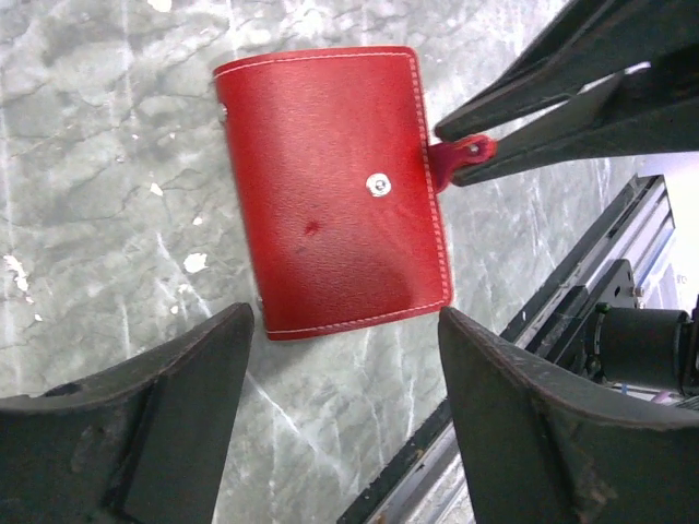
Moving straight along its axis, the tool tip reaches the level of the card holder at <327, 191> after 0.040 m.
